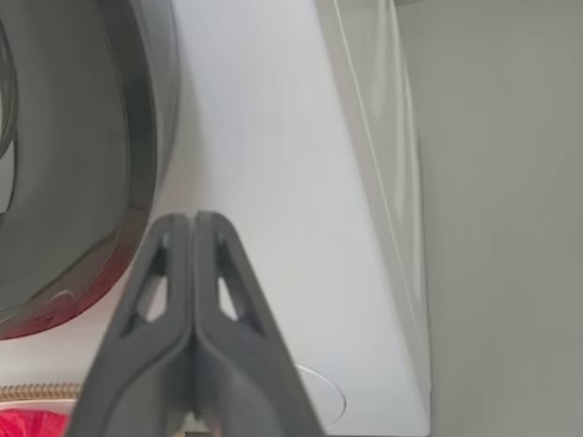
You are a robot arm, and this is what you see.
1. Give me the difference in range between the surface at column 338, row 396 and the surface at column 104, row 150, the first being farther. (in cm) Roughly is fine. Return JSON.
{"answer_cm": 19}
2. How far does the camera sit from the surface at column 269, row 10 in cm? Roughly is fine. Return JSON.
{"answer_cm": 29}
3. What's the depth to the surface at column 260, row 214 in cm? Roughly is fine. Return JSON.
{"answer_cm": 37}
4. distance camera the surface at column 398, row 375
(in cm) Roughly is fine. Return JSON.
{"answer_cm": 46}
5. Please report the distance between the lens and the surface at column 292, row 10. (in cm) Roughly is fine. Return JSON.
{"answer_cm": 29}
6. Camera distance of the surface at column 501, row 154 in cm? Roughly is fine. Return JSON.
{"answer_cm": 73}
